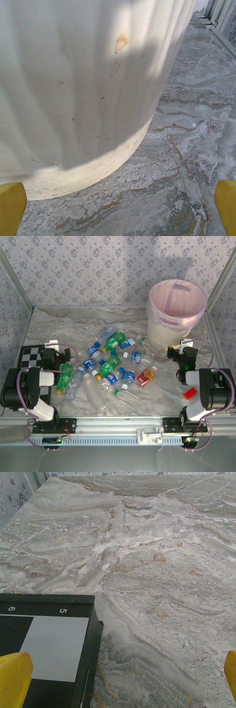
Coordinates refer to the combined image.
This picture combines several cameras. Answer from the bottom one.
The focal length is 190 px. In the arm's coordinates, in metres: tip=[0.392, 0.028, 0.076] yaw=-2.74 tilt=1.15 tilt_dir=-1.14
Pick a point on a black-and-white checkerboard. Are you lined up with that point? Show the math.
Black-and-white checkerboard: at (28, 639)
Going straight down, the gripper lands at: (131, 692)
Offset right in the picture: about -0.065 m
Offset up in the picture: about 0.022 m
Picture right, in the arm's axes = (cos(yaw), sin(yaw)) = (cos(-2.74), sin(-2.74)) = (-0.920, -0.391)
Picture up, in the arm's axes = (-sin(yaw), cos(yaw)) = (0.391, -0.920)
Move = offset right * picture right + offset up * picture up = -0.065 * (-0.920, -0.391) + 0.022 * (0.391, -0.920) = (0.068, 0.005) m
New position = tip + move = (0.392, 0.028) + (0.068, 0.005) = (0.460, 0.033) m
Length of the move = sqrt(0.068^2 + 0.005^2) = 0.068 m
Lined up (within 0.02 m)? 0.068 >= 0.02, so no
